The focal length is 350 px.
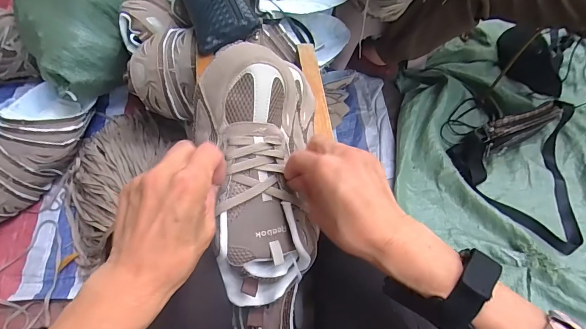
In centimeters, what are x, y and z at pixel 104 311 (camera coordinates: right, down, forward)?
(-11.5, 8.9, 21.6)

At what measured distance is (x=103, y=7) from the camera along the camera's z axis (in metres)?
0.820

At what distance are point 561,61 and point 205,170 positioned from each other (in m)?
1.255

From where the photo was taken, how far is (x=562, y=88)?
1028 millimetres

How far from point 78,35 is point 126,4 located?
0.157 metres

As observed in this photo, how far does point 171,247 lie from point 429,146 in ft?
2.609

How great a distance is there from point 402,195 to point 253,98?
621mm

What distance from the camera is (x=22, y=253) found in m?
0.793

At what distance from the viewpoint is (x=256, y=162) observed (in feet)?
1.115

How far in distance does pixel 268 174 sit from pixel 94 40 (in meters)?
0.719

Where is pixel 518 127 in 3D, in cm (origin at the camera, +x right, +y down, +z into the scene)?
(51.6, -8.4, 80.9)

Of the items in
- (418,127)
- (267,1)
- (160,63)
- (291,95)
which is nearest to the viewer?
(291,95)

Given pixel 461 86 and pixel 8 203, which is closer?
pixel 8 203

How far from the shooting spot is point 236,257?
33.0 centimetres

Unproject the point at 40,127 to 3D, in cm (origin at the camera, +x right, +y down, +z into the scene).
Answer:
(-56.5, -8.3, 79.3)

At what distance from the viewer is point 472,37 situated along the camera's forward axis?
3.654ft

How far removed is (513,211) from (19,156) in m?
1.142

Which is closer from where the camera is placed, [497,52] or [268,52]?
[268,52]

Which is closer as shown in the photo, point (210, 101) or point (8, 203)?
point (210, 101)

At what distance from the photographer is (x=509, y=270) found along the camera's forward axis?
76.6cm

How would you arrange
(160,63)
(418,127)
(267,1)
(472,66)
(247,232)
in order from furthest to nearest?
(472,66), (418,127), (267,1), (160,63), (247,232)

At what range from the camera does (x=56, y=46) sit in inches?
31.79

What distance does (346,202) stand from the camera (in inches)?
10.49
